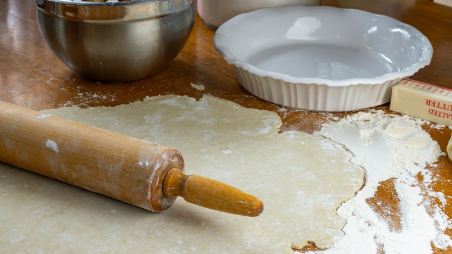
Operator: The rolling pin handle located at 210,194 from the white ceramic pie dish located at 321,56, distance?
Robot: 348 millimeters
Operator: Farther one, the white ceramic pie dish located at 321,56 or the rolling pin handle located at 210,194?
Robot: the white ceramic pie dish
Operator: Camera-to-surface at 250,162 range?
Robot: 725 millimeters
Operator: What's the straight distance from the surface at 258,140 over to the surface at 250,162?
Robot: 43 millimeters
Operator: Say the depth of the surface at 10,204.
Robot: 671 millimeters
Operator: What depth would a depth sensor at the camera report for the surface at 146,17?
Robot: 822 millimeters
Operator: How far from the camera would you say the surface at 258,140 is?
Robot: 761 millimeters
